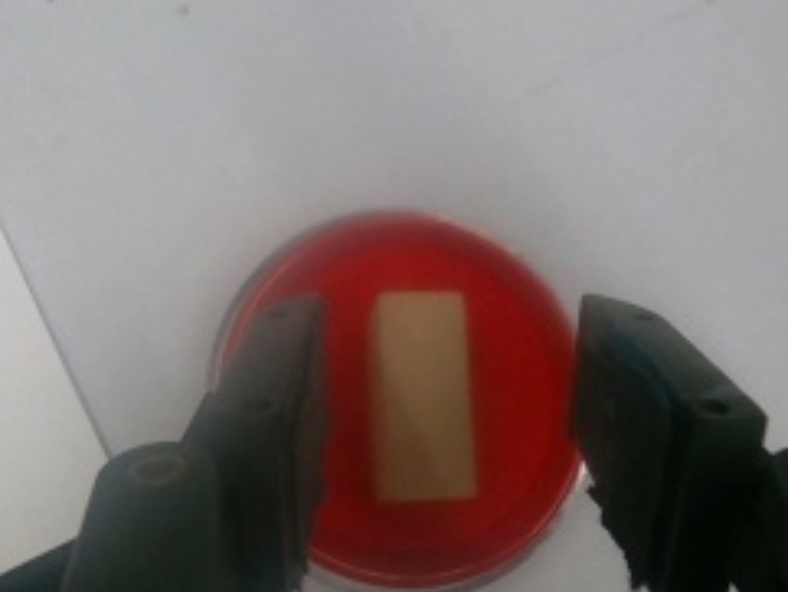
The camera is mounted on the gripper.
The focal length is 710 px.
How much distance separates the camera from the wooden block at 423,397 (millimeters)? approximately 119 millimeters
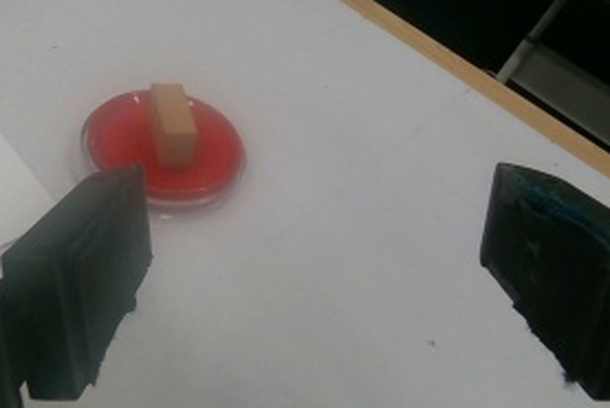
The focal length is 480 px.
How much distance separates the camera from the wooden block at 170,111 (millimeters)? approximately 214 millimeters
